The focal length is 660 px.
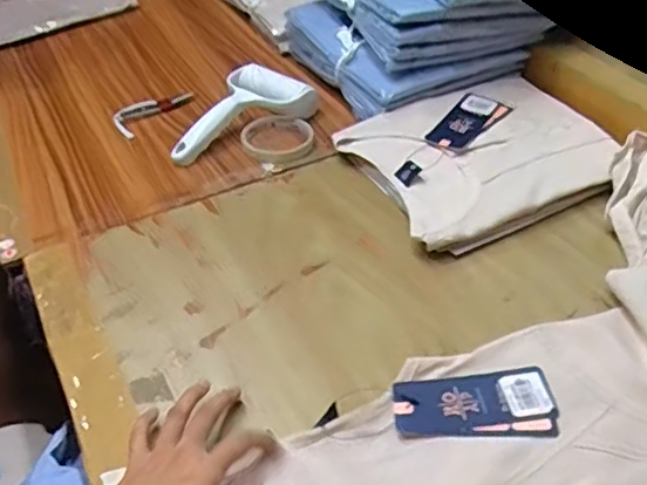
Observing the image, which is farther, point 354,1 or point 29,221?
point 354,1

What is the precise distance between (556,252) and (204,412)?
1.212 ft

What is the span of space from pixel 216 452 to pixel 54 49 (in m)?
0.79

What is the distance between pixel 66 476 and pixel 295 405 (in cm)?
21.1

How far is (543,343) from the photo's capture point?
540 mm

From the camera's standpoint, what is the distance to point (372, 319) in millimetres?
574

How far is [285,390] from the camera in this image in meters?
0.52

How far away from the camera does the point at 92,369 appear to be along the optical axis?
0.54 metres

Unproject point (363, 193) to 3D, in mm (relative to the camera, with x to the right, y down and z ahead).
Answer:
(42, -50, 685)

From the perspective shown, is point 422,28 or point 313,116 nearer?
point 422,28

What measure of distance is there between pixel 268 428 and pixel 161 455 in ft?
0.27

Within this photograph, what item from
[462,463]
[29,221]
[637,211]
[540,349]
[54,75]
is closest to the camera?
[462,463]

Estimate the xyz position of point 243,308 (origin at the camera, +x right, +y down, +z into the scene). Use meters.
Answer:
(-0.071, 0.059, 0.586)

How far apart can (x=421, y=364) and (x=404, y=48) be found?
14.81 inches

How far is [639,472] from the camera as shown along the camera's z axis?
1.509ft

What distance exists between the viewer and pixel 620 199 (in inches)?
25.19

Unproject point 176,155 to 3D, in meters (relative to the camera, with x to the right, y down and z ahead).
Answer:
(-0.168, -0.100, 0.755)

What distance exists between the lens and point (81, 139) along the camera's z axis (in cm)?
80.9

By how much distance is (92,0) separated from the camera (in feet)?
3.66

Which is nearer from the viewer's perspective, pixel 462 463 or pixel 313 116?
pixel 462 463

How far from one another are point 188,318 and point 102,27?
701 mm

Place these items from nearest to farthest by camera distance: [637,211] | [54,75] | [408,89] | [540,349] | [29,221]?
[540,349]
[637,211]
[29,221]
[408,89]
[54,75]

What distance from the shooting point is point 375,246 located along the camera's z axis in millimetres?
632
